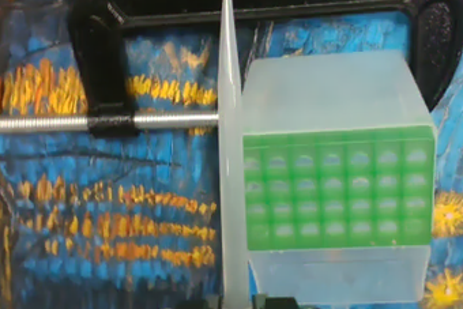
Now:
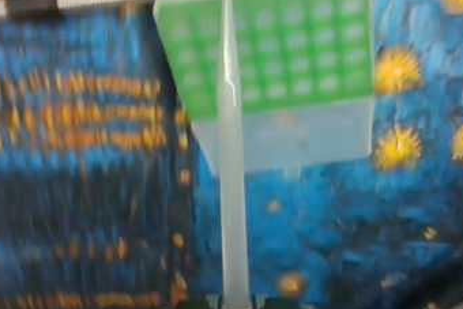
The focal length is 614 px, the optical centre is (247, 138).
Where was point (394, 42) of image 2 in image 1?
[448, 188]
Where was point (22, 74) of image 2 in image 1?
[88, 183]
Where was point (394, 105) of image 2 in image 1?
[445, 249]
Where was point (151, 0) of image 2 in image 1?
[218, 125]
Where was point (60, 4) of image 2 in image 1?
[136, 124]
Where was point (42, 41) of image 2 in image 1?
[113, 154]
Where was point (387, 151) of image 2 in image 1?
[435, 296]
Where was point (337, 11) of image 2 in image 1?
[402, 160]
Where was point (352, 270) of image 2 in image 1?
out of view
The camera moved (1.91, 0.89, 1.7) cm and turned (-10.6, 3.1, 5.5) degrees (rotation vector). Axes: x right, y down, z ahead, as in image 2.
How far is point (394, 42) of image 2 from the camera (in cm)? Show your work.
Same point in image 1: (448, 188)
Lens distortion: small
With the camera's turn undone = (448, 188) rotated by (10.6, -3.1, -5.5) degrees = (411, 57)
Shift in x = 411 - 394 = 17 px
Pixels from centre = 411 - 247 = 164 px
Depth = (focal length · move right - pixels from centre · move ahead) / shift = (614 · 1.91 - 164 · 1.7) / 17 = (1172.74 - 278.8) / 17 = 893.94 / 17 = 52.6 cm
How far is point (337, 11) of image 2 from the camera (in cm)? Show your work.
Same point in image 1: (402, 160)
Lens distortion: small
With the camera's turn undone = (402, 160) rotated by (10.6, -3.1, -5.5) degrees = (365, 33)
Shift in x = 365 - 337 = 28 px
Pixels from centre = 365 - 247 = 118 px
Depth = (focal length · move right - pixels from centre · move ahead) / shift = (614 · 1.91 - 118 · 1.7) / 28 = (1172.74 - 200.6) / 28 = 972.14 / 28 = 34.7 cm
